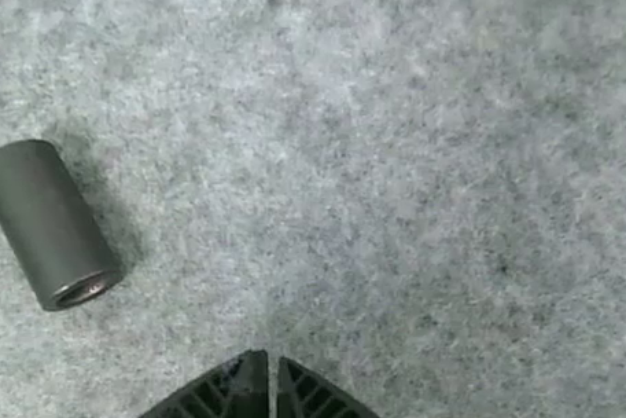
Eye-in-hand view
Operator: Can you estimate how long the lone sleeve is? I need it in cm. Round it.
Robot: It's about 4 centimetres long.
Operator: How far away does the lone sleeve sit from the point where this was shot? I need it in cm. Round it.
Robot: It's 13 centimetres away.
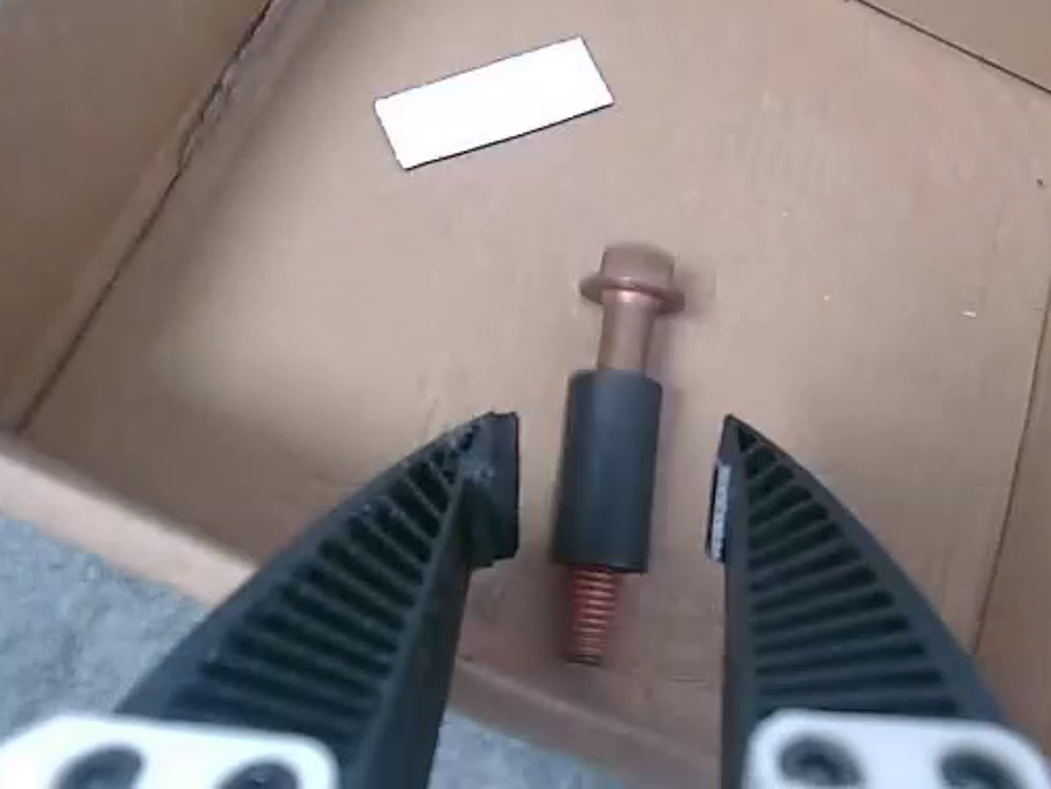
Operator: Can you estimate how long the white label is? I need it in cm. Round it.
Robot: It's about 5 centimetres long.
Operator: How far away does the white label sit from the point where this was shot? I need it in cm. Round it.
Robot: It's 21 centimetres away.
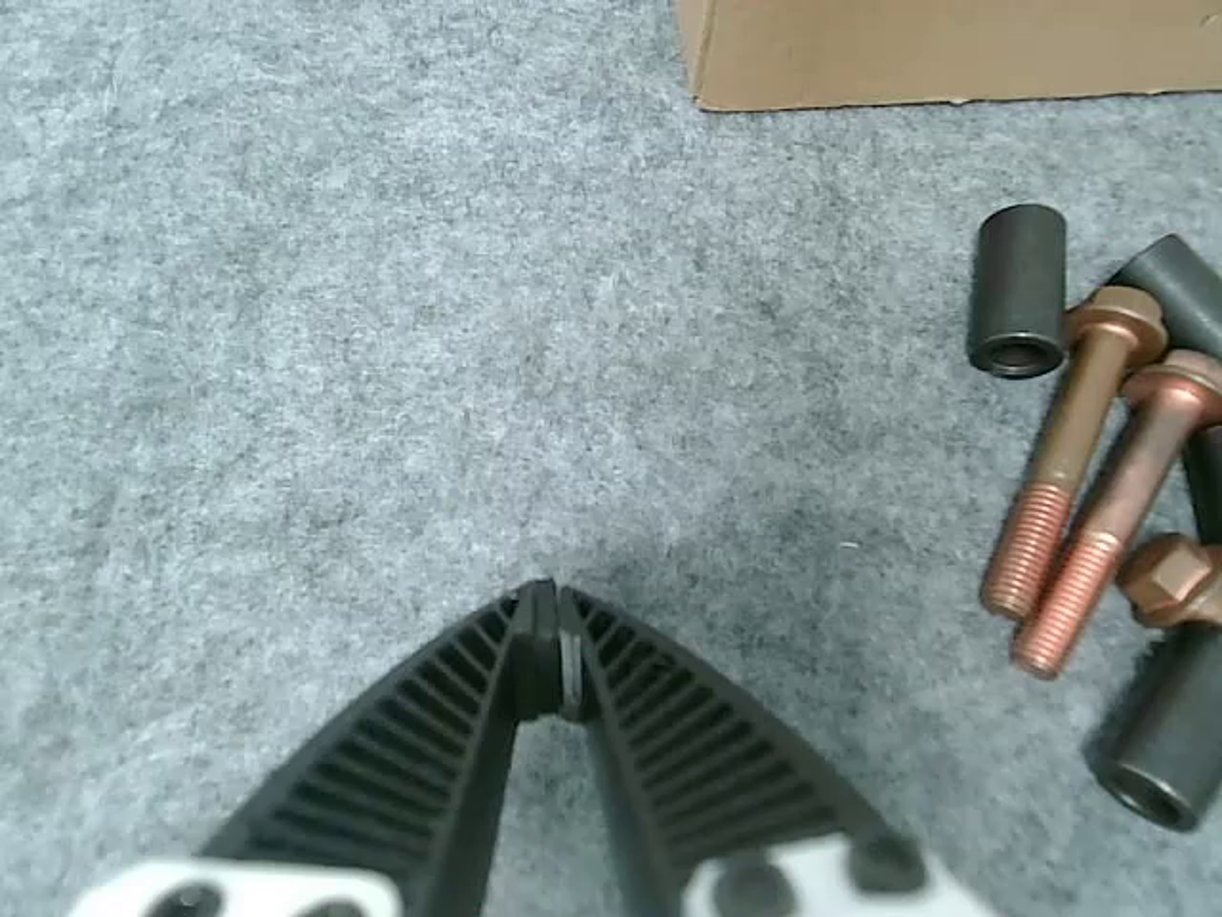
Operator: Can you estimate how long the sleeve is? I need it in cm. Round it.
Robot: It's about 4 centimetres long.
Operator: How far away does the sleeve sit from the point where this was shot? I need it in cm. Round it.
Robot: It's 18 centimetres away.
